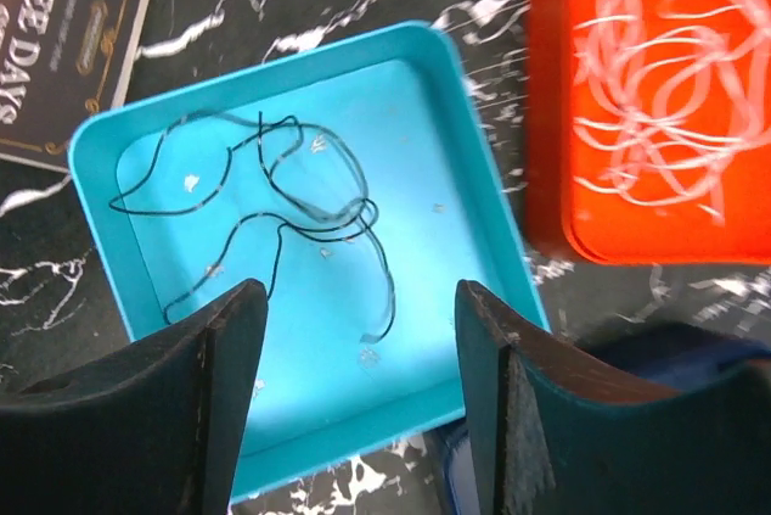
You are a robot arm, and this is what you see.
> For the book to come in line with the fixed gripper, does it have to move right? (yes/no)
Yes.
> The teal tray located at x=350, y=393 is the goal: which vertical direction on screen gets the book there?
Down.
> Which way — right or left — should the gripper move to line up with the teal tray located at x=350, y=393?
Left.
